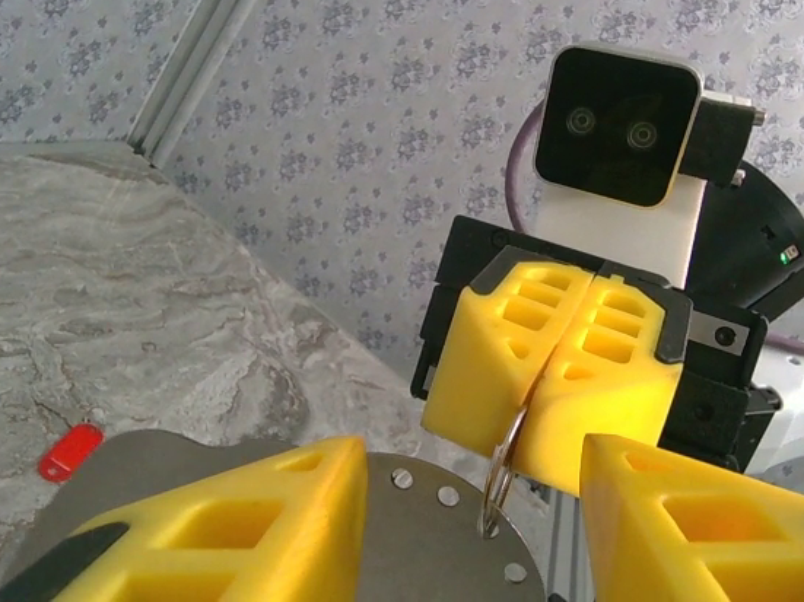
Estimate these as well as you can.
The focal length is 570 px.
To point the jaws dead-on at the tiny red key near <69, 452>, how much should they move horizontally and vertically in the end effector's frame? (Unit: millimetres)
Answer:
It's 270 mm left and 215 mm down in the gripper's frame.
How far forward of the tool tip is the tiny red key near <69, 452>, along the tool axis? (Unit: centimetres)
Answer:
The tiny red key near <69, 452>: 21.5 cm.
